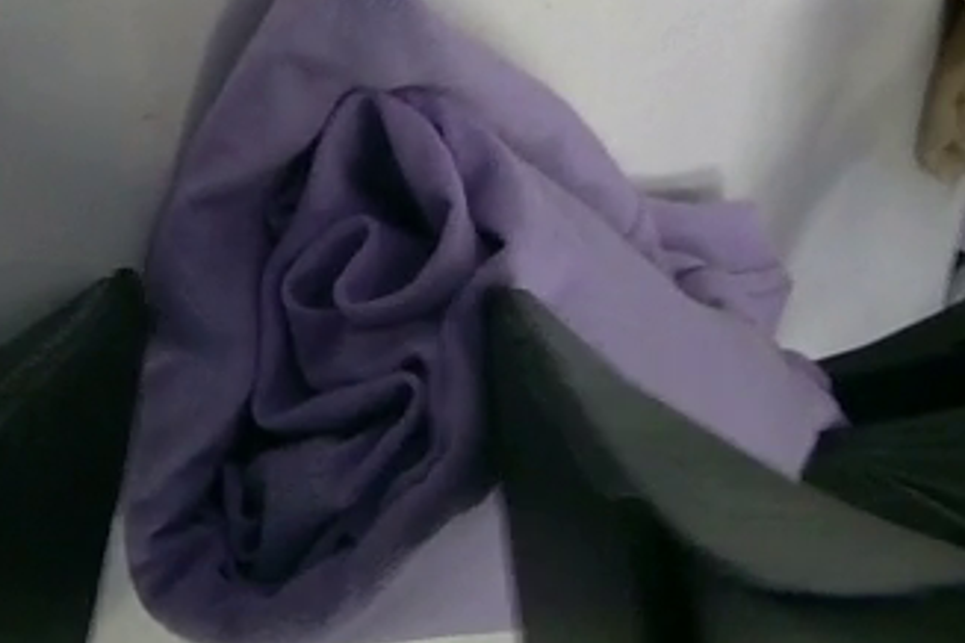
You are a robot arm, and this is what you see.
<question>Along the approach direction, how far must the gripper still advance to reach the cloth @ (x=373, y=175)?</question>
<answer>0.018 meters</answer>
